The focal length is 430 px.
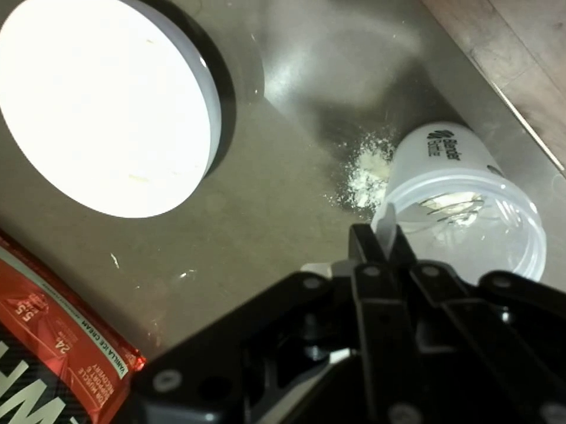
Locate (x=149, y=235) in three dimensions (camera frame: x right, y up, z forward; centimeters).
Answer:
(-13.5, -2.4, 44.3)

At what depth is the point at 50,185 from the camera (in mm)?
444

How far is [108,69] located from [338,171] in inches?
7.36

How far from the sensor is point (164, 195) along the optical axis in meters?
0.335

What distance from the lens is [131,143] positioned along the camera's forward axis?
328 millimetres

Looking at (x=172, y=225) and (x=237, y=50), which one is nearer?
(x=237, y=50)

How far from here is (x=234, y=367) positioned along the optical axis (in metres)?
0.090

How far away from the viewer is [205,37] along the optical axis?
336 millimetres

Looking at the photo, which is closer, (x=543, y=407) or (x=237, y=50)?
(x=543, y=407)

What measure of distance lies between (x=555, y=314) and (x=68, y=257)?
1.593 feet

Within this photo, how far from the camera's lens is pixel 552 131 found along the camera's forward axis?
1099 millimetres

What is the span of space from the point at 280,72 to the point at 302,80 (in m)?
0.018

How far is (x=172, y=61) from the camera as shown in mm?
283

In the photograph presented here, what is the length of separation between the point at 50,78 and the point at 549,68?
44.53 inches

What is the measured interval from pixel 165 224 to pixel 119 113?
14.1 centimetres

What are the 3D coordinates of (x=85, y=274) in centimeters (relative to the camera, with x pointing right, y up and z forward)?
(-21.8, -6.9, 48.8)

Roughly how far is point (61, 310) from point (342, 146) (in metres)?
0.344

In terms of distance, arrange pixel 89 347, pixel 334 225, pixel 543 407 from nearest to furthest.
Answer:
1. pixel 543 407
2. pixel 334 225
3. pixel 89 347

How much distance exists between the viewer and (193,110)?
296 mm

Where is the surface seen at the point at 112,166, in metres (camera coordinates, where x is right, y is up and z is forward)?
(-0.131, 0.035, 0.339)

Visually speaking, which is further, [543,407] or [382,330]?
[382,330]

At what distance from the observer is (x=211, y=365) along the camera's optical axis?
9.0 cm

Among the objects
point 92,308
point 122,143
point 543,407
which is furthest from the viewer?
point 92,308
